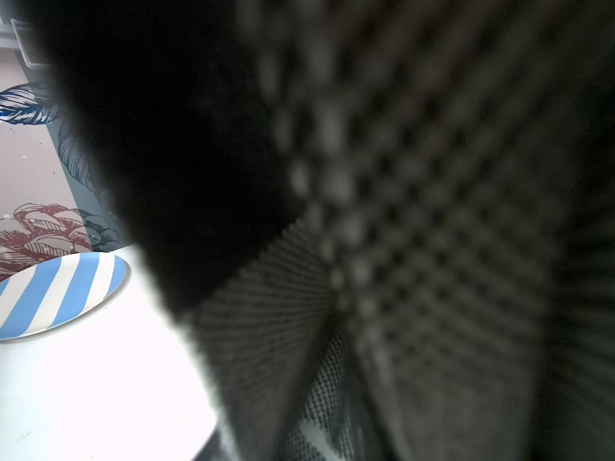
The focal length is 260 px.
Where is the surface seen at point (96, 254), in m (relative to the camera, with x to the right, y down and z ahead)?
(-0.424, 0.045, 0.519)

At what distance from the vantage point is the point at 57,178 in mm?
496

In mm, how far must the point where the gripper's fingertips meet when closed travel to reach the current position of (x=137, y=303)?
440

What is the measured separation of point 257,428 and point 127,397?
352mm

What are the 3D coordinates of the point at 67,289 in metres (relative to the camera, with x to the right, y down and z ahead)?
(-0.409, 0.094, 0.441)

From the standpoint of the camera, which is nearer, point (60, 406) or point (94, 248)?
point (60, 406)

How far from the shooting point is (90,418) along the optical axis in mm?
286

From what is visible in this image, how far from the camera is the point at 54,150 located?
18.94 inches

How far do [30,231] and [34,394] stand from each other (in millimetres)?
336

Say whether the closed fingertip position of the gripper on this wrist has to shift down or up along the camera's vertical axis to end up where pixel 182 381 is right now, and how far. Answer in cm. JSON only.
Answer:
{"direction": "down", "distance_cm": 12.7}

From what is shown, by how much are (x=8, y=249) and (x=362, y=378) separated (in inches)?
28.03

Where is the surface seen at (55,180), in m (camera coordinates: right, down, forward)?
(-0.485, -0.089, 0.495)

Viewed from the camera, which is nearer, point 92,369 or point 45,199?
point 92,369

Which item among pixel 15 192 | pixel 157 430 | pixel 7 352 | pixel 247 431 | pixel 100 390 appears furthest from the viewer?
pixel 15 192

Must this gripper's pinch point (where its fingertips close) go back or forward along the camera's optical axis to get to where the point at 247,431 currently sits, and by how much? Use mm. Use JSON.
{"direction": "back", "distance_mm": 41}

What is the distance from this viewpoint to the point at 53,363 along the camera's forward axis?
1.103ft

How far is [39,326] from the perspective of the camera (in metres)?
0.378

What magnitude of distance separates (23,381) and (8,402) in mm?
24

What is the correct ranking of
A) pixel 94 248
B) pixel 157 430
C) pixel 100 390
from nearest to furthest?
1. pixel 157 430
2. pixel 100 390
3. pixel 94 248

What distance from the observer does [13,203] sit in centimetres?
46.7

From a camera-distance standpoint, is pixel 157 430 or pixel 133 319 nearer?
pixel 157 430

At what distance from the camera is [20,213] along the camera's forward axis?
477mm

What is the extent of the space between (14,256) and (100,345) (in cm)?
31.8

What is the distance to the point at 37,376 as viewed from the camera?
1.059 ft

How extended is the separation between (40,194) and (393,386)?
68.8 cm

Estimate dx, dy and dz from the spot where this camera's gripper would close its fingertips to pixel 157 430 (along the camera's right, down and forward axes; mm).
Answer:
(-162, 151, 184)

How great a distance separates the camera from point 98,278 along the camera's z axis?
0.467 meters
